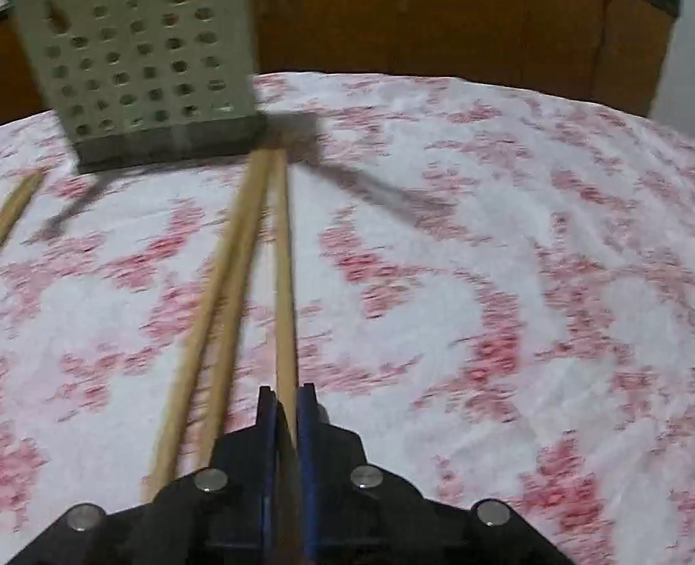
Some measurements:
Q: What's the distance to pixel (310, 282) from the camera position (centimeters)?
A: 17 centimeters
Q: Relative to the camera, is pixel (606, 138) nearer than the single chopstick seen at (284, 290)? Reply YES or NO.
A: NO
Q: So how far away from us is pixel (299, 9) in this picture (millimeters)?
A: 1103 millimeters
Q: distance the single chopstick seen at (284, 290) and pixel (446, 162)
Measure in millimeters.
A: 136 millimeters
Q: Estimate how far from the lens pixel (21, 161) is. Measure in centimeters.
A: 25 centimeters
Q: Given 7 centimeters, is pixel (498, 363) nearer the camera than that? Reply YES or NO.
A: NO
